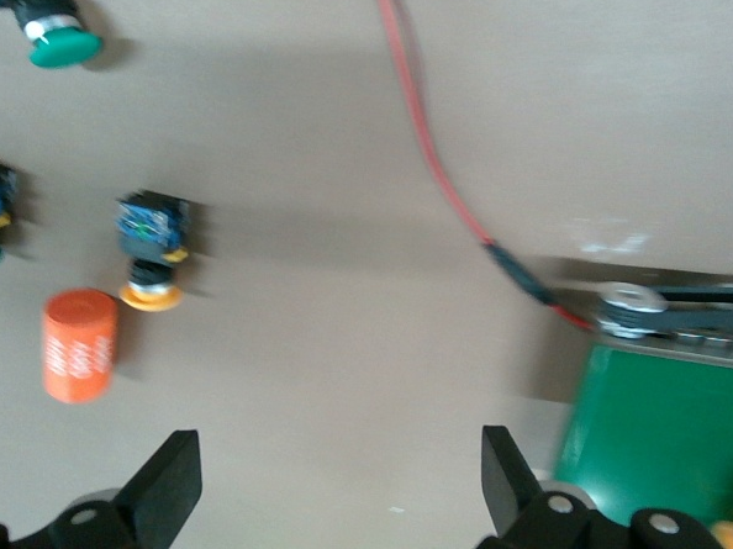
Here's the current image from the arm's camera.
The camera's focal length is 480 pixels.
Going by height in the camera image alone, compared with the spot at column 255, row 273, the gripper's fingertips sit lower.
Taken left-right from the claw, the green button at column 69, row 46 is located 16 cm left.
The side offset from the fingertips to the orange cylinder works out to 21 cm left.
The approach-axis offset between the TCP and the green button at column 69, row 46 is 12 cm.
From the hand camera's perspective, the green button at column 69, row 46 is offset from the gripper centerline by 17 cm up.
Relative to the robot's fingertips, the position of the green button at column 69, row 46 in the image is higher.
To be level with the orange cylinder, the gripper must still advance 19 cm.
